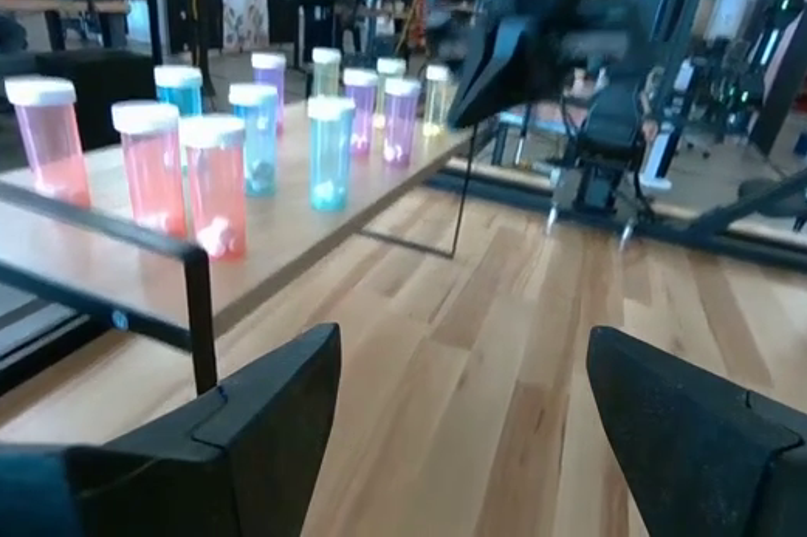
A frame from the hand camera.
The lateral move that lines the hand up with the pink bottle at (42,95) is 19 cm to the left.
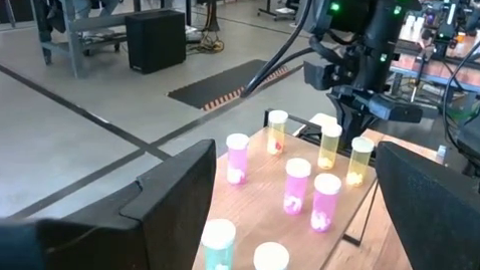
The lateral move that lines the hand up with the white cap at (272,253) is 1 cm to the left.
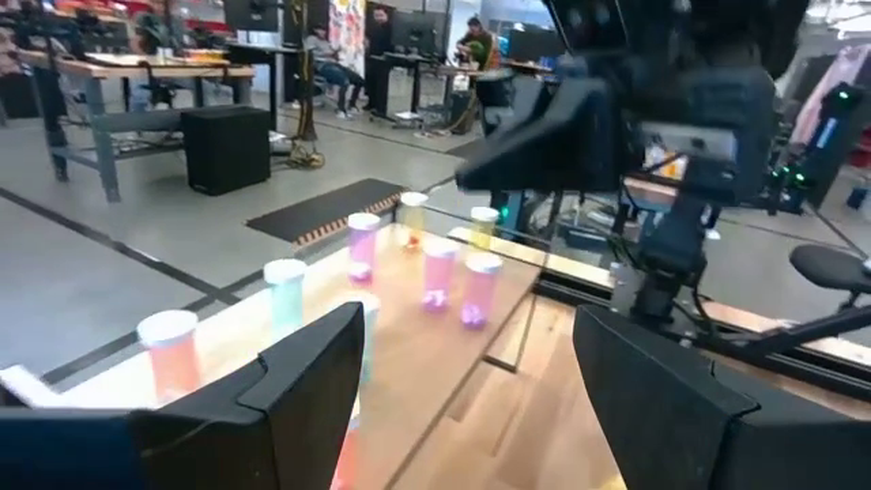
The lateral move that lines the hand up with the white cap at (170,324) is 15 cm to the left.
